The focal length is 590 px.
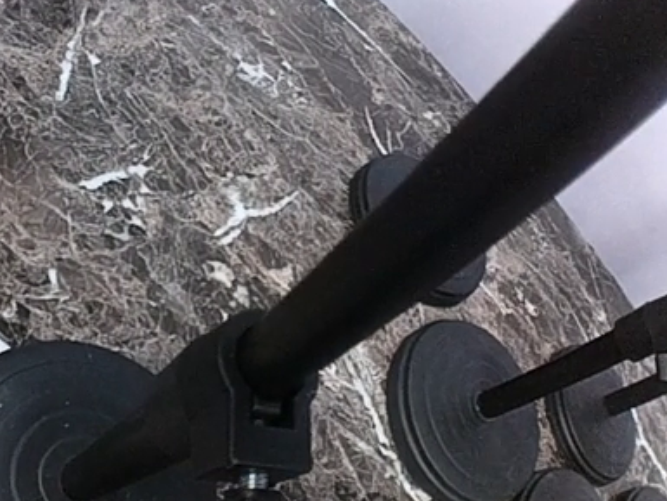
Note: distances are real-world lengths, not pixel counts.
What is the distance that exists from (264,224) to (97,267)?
9.9cm

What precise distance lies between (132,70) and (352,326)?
0.291 m

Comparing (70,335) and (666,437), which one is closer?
(70,335)

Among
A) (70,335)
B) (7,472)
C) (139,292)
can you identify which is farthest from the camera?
(139,292)

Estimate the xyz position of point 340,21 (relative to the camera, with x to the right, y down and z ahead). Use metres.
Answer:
(0.010, -0.195, 0.485)

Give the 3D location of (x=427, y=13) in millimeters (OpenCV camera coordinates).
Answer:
(101, -241, 574)

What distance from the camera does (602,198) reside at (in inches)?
22.28

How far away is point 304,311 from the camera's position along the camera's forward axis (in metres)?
0.077

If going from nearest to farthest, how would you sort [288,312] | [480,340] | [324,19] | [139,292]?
1. [288,312]
2. [139,292]
3. [480,340]
4. [324,19]

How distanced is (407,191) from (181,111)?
286 millimetres

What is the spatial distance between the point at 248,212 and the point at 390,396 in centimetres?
12.3

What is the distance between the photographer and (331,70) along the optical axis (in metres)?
0.435

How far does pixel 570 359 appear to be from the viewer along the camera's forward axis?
271 millimetres

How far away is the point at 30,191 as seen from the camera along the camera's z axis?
0.792ft

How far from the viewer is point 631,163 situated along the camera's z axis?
0.535 m

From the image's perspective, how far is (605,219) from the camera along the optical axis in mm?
574

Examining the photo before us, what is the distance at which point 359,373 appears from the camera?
11.98 inches

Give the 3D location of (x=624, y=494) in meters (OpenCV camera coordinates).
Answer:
(0.226, 0.182, 0.391)

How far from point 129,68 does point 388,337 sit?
0.698 feet

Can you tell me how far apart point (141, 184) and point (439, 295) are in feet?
0.607

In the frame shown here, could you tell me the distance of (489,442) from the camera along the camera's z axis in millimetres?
308

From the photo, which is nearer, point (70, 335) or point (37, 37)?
point (70, 335)

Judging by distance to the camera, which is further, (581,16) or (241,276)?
(241,276)
